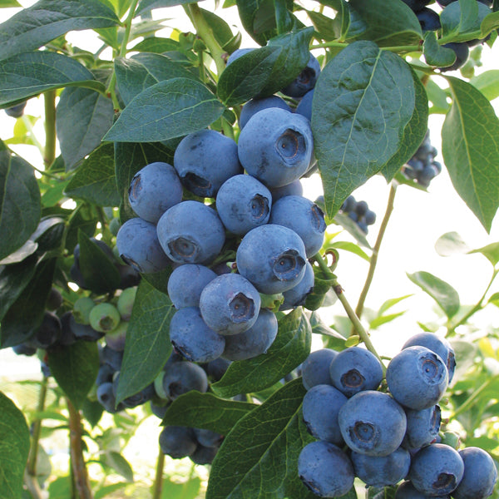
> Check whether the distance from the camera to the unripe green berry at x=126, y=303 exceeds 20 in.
no
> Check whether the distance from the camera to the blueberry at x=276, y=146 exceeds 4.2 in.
yes
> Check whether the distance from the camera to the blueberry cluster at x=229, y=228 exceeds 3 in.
yes
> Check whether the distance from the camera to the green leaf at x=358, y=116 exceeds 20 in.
no
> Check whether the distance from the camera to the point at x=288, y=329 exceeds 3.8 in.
yes
